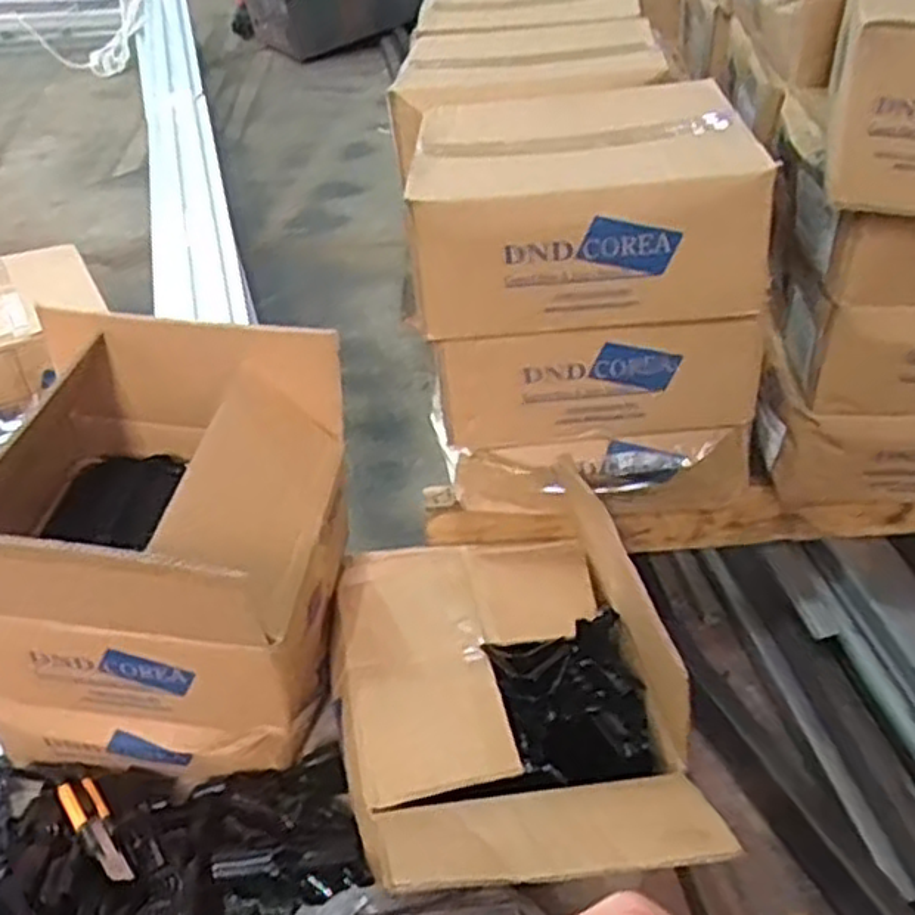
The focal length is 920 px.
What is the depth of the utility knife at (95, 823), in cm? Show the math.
Edge pixels: (71, 780), (123, 882)
Physical size parallel to the image plane: about 10.6 cm
Size in the image = sqrt((123 - 71)^2 + (882 - 780)^2) = 114 px
Depth = focal length * physical size / size in the image = 920 * 10.6 / 114 = 85.5 cm
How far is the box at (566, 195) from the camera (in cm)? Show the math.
Edge pixels: (408, 224), (773, 194)
Physical size parallel to the image plane: about 36.2 cm
Size in the image = sqrt((773 - 408)^2 + (224 - 194)^2) = 366 px
Depth = focal length * physical size / size in the image = 920 * 36.2 / 366 = 91.0 cm
